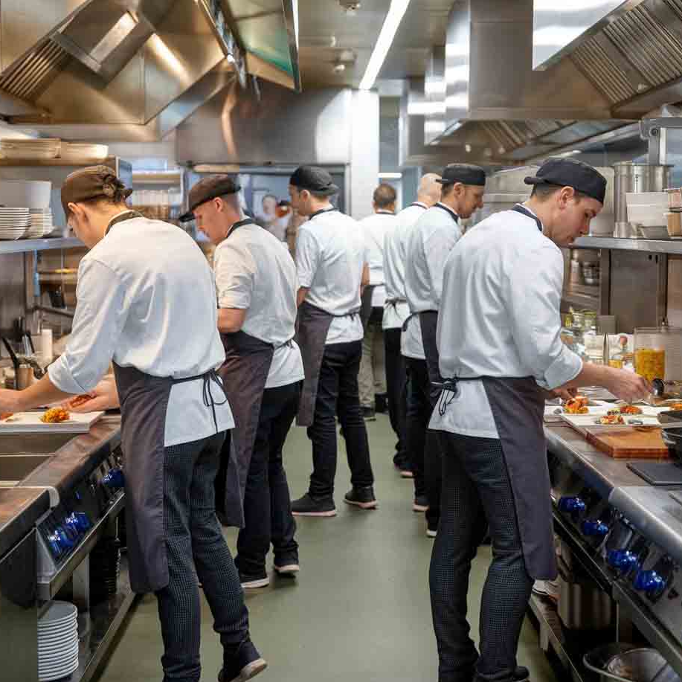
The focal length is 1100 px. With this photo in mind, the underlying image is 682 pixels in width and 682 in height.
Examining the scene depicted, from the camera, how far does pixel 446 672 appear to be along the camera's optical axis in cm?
347

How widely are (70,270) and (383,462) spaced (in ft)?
7.85

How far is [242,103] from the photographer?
10324mm

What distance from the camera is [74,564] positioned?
10.1 feet

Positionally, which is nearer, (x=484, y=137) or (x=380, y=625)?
(x=380, y=625)

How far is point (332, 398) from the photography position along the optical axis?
5574 mm

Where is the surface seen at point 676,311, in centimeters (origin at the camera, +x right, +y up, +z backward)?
(144, 12, -473)

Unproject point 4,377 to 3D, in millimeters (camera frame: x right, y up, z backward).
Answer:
(-1368, -148, -4467)

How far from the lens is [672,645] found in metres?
2.34

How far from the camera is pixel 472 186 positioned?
540cm

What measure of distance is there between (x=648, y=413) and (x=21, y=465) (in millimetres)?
2111

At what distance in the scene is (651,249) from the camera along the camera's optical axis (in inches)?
149

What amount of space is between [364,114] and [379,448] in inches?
167

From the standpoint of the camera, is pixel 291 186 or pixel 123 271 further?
pixel 291 186

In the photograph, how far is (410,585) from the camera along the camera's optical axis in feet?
15.1

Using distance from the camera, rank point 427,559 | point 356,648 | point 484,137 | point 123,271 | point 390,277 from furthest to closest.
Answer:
1. point 484,137
2. point 390,277
3. point 427,559
4. point 356,648
5. point 123,271

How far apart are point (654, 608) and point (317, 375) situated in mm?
3136

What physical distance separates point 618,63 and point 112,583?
3.12 m

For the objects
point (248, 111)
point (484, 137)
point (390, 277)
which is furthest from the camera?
point (248, 111)

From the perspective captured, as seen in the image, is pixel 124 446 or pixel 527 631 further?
pixel 527 631

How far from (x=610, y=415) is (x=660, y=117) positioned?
1.35 meters

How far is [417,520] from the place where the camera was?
5631 mm

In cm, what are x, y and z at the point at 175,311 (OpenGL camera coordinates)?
(-46, 8, -306)
